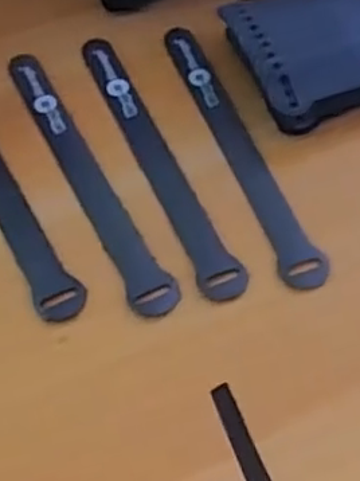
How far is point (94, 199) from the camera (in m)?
0.460
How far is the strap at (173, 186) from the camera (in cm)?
47.0
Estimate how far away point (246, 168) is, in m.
0.475
